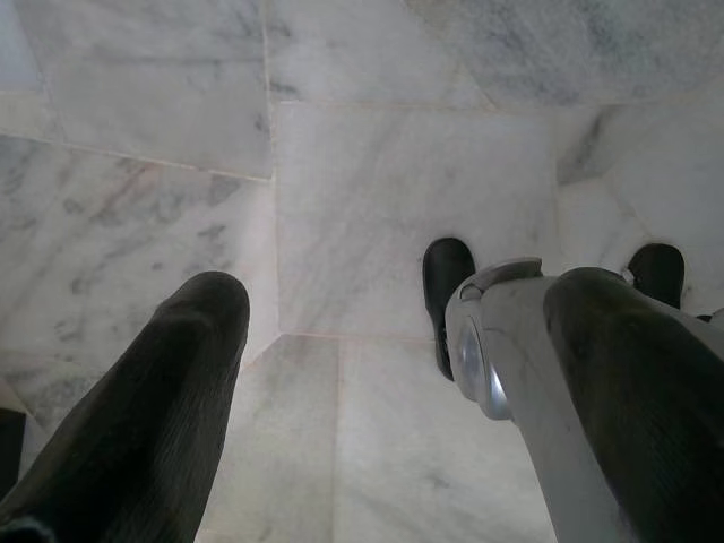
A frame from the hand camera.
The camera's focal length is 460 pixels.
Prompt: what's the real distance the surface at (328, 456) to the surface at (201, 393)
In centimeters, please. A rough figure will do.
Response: 62 cm

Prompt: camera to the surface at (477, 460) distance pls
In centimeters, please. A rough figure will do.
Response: 63 cm

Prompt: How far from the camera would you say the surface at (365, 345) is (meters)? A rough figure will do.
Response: 0.62 m

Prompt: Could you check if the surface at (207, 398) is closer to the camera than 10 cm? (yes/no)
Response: yes

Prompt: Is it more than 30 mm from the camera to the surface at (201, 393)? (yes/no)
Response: yes

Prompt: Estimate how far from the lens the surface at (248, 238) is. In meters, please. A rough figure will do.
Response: 0.62 m

